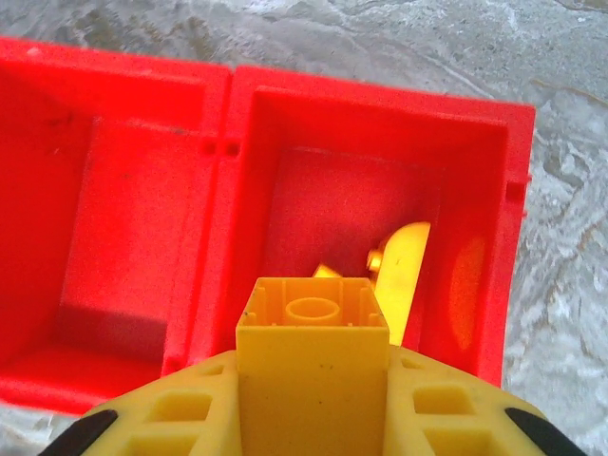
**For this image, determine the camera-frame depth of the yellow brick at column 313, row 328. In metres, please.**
0.072 meters.

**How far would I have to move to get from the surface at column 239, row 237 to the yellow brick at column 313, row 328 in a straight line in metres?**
0.090 meters.

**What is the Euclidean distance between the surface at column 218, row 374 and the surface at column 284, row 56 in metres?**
0.204 meters.

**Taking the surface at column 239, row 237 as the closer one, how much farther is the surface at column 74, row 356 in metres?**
0.060 meters.

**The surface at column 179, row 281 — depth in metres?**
0.147 meters.

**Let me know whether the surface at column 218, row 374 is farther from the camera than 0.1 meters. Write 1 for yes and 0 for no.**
0

